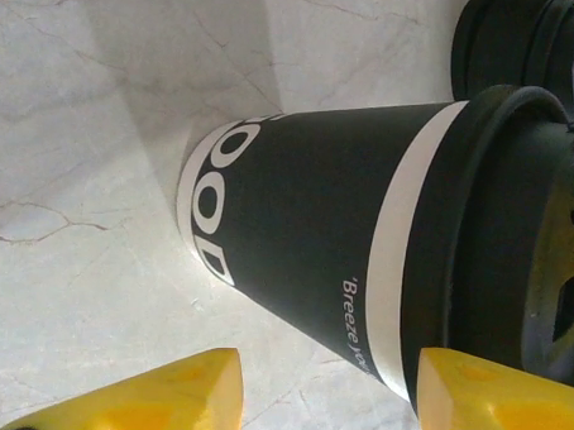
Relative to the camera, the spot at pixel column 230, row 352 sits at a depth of 89mm.
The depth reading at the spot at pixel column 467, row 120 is 99mm.
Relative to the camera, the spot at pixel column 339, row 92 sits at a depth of 227mm.
